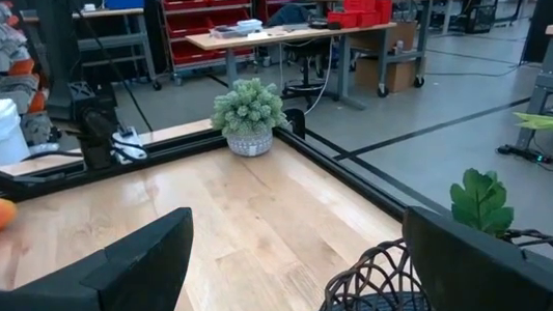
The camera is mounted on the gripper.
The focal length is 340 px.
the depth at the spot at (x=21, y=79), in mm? 2327mm
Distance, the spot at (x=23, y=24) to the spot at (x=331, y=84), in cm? 279.0cm
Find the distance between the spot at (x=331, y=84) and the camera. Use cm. 351.4cm
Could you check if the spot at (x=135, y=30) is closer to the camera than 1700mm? No
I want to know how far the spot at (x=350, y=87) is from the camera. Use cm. 364.2cm
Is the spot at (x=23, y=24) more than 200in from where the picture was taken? No
